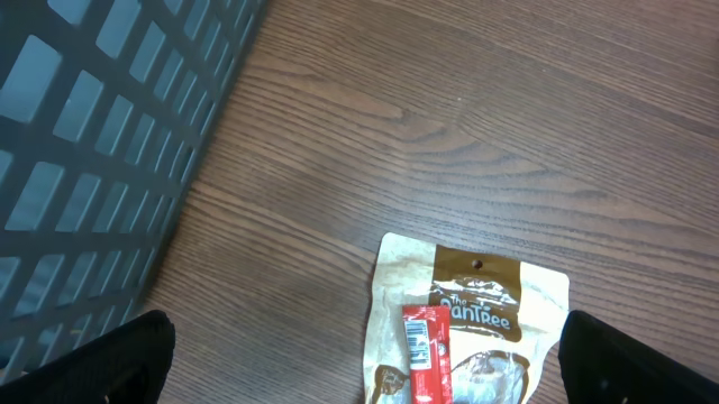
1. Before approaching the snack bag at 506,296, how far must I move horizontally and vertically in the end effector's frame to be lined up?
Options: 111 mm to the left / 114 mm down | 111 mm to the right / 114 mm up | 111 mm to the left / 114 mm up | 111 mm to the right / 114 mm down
111 mm to the right / 114 mm down
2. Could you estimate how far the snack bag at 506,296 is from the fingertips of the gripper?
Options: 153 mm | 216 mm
216 mm
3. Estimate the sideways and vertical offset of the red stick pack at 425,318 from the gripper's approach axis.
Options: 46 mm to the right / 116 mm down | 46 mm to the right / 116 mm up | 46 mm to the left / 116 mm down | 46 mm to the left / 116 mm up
46 mm to the right / 116 mm down
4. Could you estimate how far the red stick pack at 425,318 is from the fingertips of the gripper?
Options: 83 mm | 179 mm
179 mm
